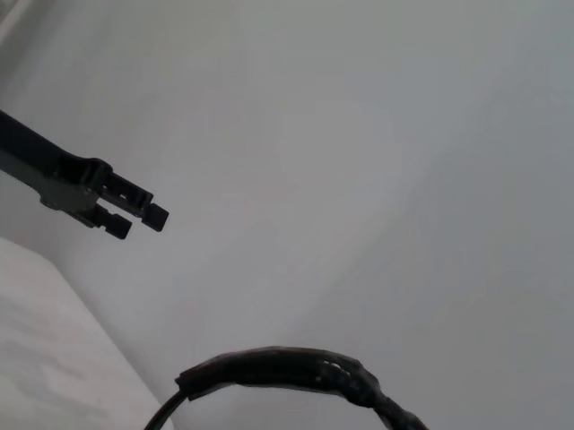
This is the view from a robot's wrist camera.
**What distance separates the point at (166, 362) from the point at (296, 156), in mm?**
288 mm

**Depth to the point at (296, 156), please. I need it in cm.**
64.4 cm

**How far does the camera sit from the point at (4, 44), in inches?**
45.1 in

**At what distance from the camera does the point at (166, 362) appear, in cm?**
64.5 cm

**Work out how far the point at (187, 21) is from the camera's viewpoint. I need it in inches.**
34.3 in

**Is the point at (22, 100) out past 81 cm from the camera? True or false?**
True

